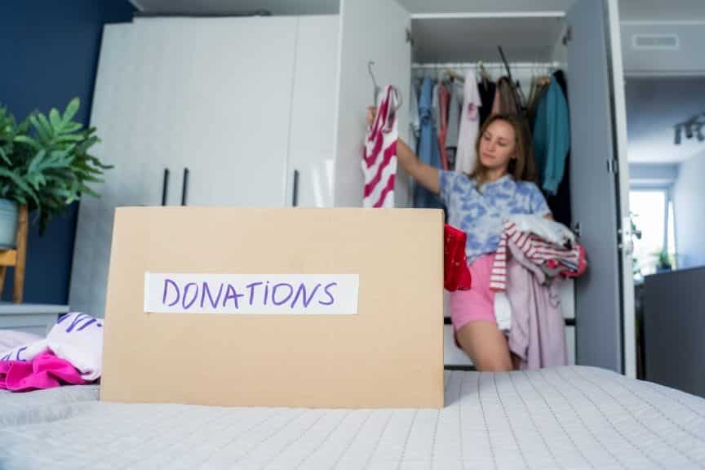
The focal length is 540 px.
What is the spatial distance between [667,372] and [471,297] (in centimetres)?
134

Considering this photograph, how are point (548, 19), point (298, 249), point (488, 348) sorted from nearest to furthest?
1. point (298, 249)
2. point (488, 348)
3. point (548, 19)

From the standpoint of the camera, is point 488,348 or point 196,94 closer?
point 488,348

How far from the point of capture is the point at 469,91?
8.54ft

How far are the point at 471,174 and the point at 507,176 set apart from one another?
15 centimetres

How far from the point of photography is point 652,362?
2.79 meters

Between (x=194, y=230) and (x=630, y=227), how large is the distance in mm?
1630

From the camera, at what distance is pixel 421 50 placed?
304cm

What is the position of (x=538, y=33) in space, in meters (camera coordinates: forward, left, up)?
(2.82, -0.98, 1.06)

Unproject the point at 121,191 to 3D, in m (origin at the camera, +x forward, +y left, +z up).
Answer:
(2.60, 1.12, 0.21)

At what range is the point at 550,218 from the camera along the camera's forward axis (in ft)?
7.23

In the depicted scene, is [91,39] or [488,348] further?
[91,39]

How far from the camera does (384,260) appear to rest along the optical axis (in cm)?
67

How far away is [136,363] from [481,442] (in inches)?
17.1

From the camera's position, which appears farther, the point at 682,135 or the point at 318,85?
the point at 682,135

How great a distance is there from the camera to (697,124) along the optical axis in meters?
4.91

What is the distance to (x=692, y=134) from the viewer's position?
16.9ft

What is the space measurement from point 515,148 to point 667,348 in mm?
1304

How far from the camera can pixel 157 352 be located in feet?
2.21

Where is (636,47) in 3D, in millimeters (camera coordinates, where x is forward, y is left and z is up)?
(2971, -1569, 1036)

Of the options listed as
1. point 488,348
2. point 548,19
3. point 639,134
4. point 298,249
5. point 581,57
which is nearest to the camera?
point 298,249

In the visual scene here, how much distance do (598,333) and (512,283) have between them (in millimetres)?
361

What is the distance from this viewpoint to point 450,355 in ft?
7.30
